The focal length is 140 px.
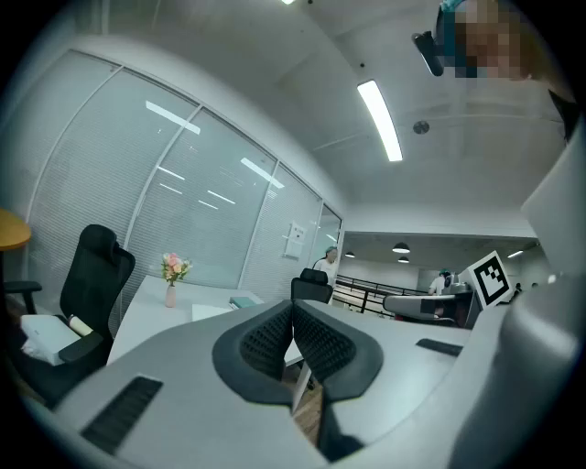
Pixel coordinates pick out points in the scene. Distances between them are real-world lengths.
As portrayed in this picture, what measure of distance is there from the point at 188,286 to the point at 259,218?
1.03 m

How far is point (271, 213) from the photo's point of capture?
1757 millimetres

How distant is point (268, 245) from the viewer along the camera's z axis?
174.3 centimetres

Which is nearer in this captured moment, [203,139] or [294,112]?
[203,139]

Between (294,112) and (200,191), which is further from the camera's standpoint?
(294,112)

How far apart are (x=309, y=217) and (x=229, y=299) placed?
5.606 ft

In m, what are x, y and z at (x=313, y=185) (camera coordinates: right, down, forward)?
(0.361, -0.850, 2.360)

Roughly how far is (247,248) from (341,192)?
2630mm

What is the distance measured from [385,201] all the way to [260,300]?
329.8 cm

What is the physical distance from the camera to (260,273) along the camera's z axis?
166.0 cm

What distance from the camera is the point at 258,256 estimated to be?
5.377 feet

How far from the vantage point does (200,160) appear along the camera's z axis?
1107mm

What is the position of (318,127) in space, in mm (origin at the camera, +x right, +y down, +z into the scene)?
(479, -2024, 2258)

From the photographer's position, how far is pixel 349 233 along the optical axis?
10.929 feet

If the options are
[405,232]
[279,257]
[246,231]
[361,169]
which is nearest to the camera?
[246,231]

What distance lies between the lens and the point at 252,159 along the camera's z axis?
1.51 metres

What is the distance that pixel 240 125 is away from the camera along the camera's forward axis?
1347 mm

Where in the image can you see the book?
(211, 313)
